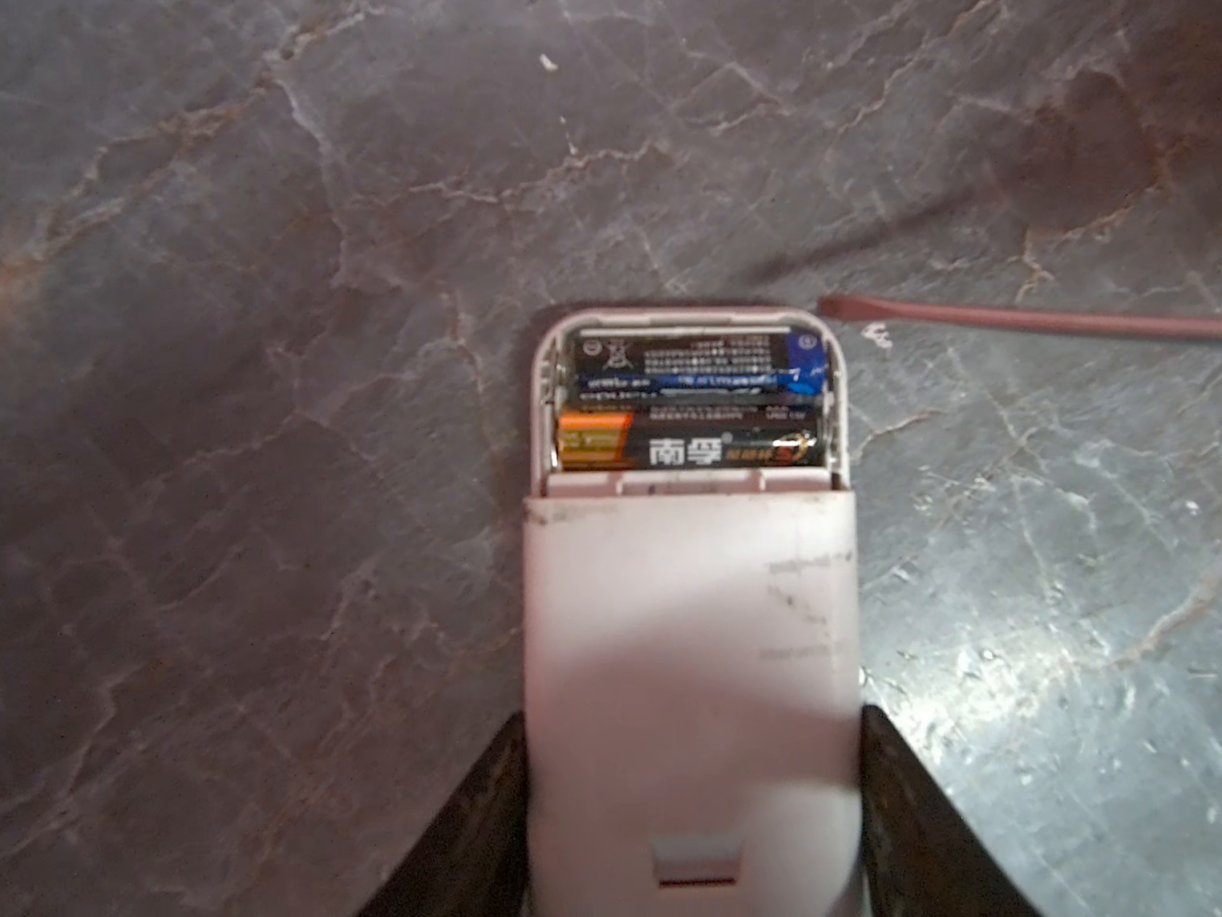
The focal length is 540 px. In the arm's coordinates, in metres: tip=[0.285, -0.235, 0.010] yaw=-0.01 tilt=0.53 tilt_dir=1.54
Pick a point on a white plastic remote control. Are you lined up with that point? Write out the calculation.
White plastic remote control: at (691, 663)
Going straight down, the gripper lands at: (687, 745)
Offset right in the picture ≈ 0.001 m
Offset up in the picture ≈ 0.018 m
Picture right, in the arm's axes = (cos(yaw), sin(yaw)) = (cos(-0.01), sin(-0.01)) = (1.000, -0.010)
Picture up, in the arm's axes = (-sin(yaw), cos(yaw)) = (0.010, 1.000)
Move = offset right × picture right + offset up × picture up = 0.001 × (1.000, -0.010) + 0.018 × (0.010, 1.000) = (0.001, 0.018) m
Target = tip + move = (0.285, -0.235) + (0.001, 0.018) = (0.286, -0.217) m
Distance to move = √(0.001² + 0.018²) = 0.018 m
Lined up (within 0.02 m)? 0.018 < 0.02, so yes
